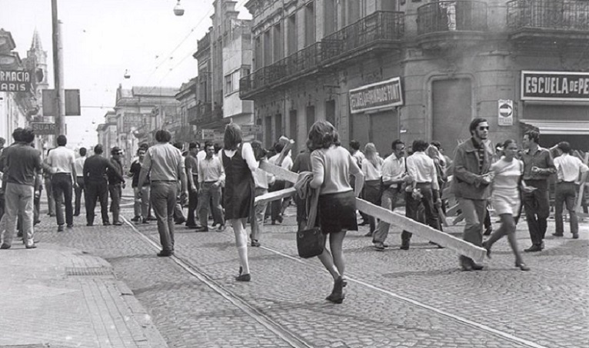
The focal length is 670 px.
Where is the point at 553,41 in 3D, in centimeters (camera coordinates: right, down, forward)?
(809, -413, 2088)

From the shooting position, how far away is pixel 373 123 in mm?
25391

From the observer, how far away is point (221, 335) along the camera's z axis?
5234 mm

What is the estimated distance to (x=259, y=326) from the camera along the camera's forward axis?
5504mm

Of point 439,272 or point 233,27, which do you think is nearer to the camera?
point 439,272

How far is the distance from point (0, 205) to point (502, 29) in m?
15.6

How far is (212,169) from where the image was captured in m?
13.2

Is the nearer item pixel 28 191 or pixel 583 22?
pixel 28 191

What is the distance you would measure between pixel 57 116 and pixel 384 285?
15.8m

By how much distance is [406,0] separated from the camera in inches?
878

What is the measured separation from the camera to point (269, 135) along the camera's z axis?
3831 cm

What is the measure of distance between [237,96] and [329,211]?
37.8m

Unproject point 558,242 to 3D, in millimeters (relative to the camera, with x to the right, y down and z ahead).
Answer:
(4476, 1160, 11320)

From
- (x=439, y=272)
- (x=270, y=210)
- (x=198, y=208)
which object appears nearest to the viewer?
(x=439, y=272)

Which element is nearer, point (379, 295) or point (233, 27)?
point (379, 295)

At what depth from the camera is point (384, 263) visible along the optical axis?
8.95 m

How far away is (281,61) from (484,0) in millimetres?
13677

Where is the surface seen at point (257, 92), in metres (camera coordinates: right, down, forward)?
(-2.01, -4.48, 36.75)

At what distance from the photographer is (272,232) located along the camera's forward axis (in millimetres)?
13305

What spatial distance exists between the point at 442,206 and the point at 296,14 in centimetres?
2108

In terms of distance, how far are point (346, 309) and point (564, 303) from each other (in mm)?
2089

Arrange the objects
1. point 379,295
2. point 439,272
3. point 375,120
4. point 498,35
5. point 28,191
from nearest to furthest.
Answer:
point 379,295
point 439,272
point 28,191
point 498,35
point 375,120

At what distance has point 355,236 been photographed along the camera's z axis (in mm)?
12633
